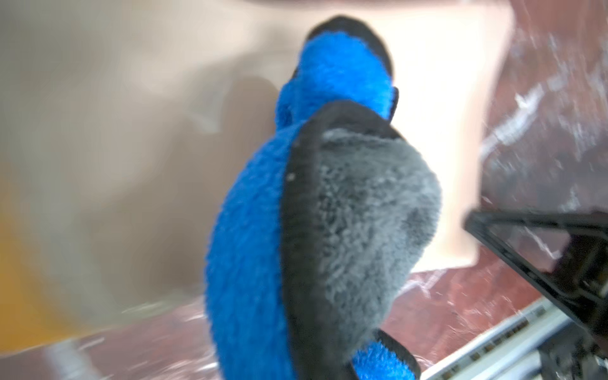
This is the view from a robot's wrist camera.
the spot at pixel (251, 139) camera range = 135 millimetres.
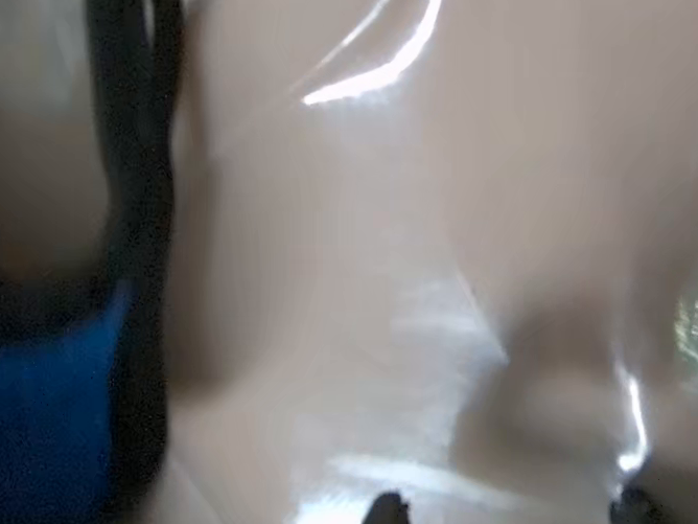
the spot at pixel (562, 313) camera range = 92 millimetres.
